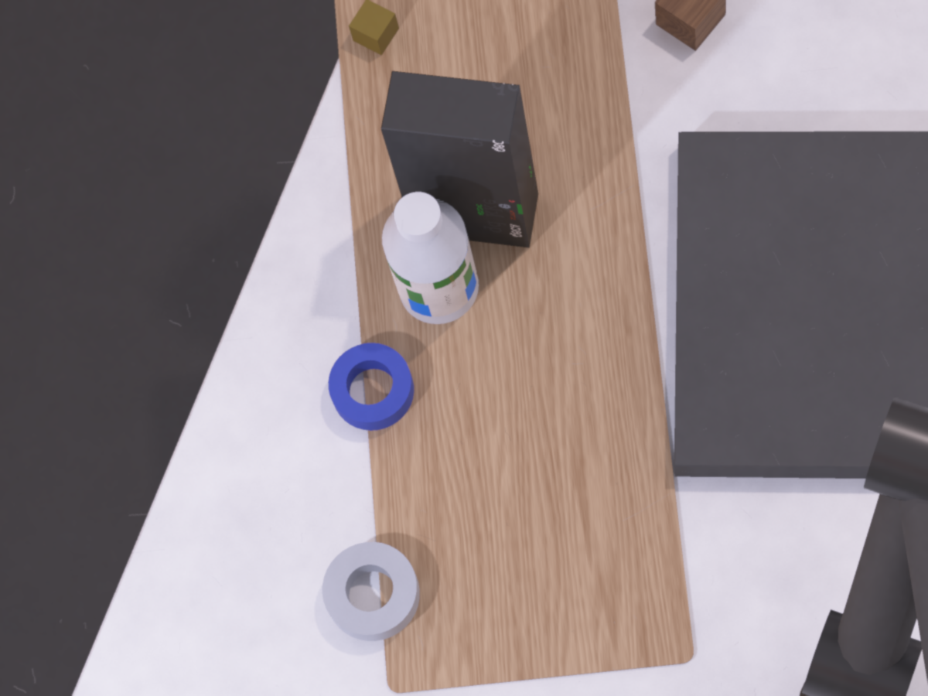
At what distance from the camera does the bottle at (430, 259) appear? (Unit: cm) Format: JSON
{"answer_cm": 168}
Which one's nearer, the box at (464, 151) or the spot at (72, 688)? Format: JSON
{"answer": "box at (464, 151)"}
How far back from the lens is the spot at (803, 250)? (Unit: cm) Format: JSON
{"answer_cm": 174}
Tell me the distance from the viewpoint to the spot at (850, 179). (Unit: cm) Format: JSON
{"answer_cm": 175}
what depth is the spot at (837, 678) at
(Unit: cm) Format: JSON
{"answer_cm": 149}
Please give distance of the bottle at (430, 259) from the spot at (72, 688). (Unit: cm) Format: JSON
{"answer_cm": 95}
How far off is the spot at (779, 284) from whoever took this picture? (Unit: cm) Format: JSON
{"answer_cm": 173}
